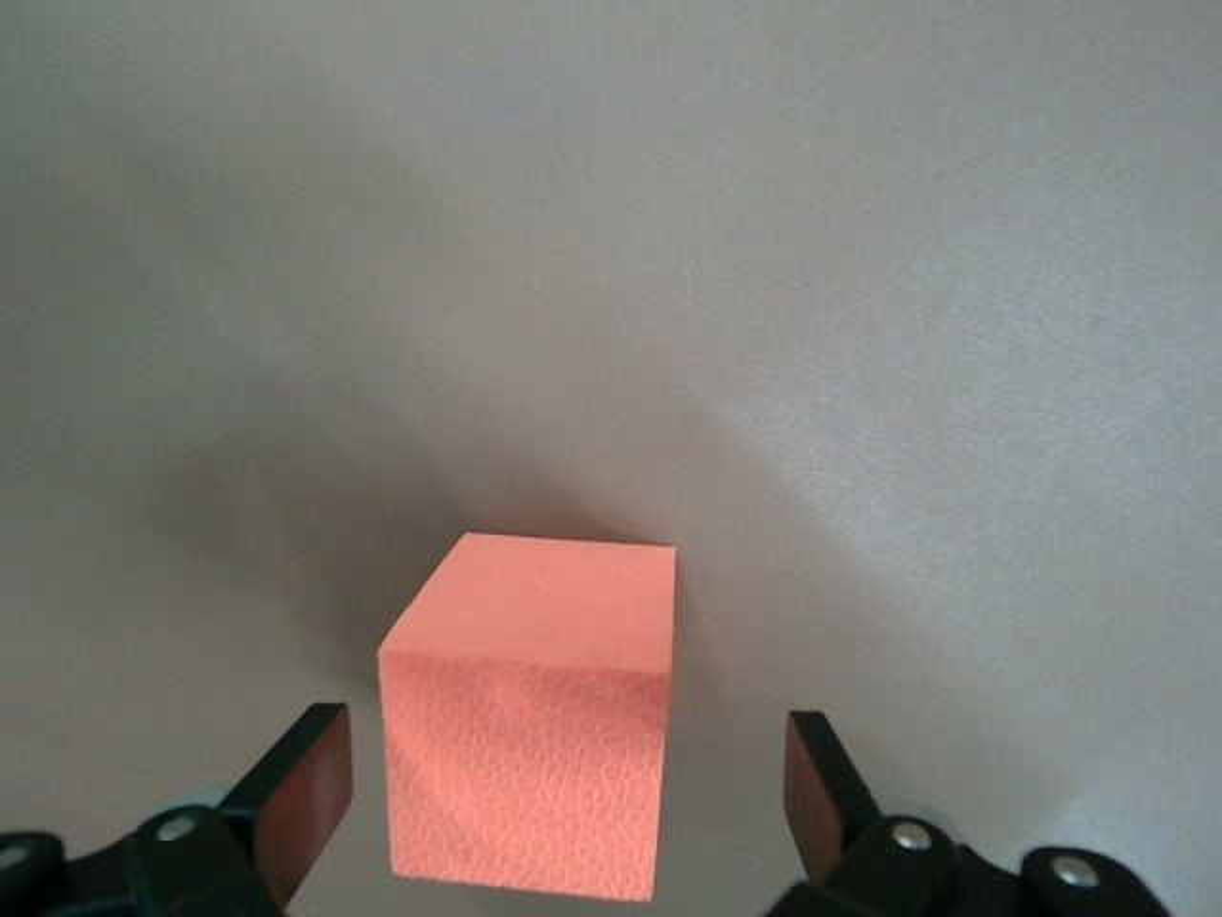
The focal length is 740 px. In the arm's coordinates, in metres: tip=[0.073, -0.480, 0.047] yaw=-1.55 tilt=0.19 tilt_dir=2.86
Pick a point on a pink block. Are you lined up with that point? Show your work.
Pink block: at (524, 667)
Spot straight below the gripper: (570, 746)
Gap right in the picture ≈ -0.006 m
Gap up in the picture ≈ 0.025 m
Picture right, in the arm's axes = (cos(yaw), sin(yaw)) = (cos(-1.55), sin(-1.55)) = (0.021, -1.000)
Picture up, in the arm's axes = (-sin(yaw), cos(yaw)) = (1.000, 0.021)
Move = gap right × picture right + gap up × picture up = -0.006 × (0.021, -1.000) + 0.025 × (1.000, 0.021) = (0.025, 0.007) m
Target = tip + move = (0.073, -0.480) + (0.025, 0.007) = (0.098, -0.473) m
Length of the move = √(0.025² + 0.007²) = 0.026 m
Lined up (within 0.02 m)? 0.026 ≥ 0.02, so no
